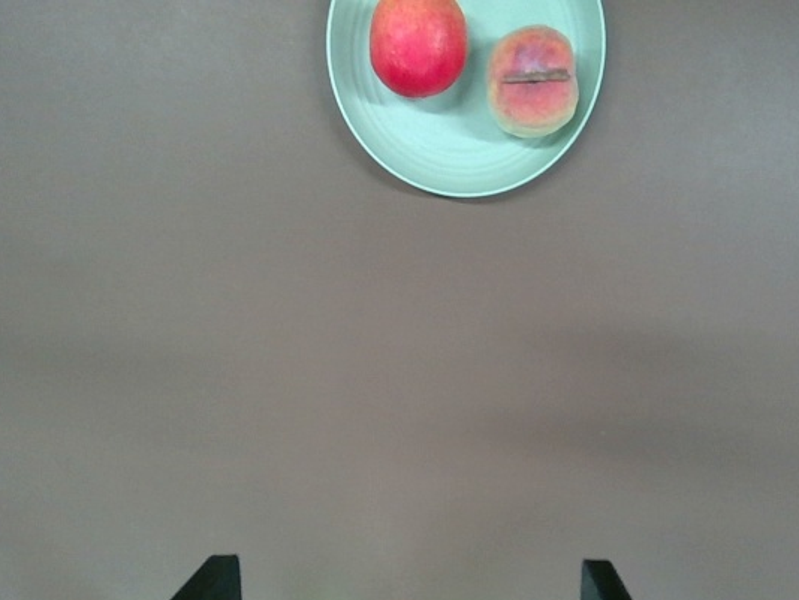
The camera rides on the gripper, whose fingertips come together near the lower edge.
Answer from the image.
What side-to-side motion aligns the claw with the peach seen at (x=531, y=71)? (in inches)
right by 2.9 in
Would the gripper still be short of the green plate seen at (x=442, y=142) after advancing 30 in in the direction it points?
nope
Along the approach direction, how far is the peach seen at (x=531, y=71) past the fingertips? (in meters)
~0.301 m
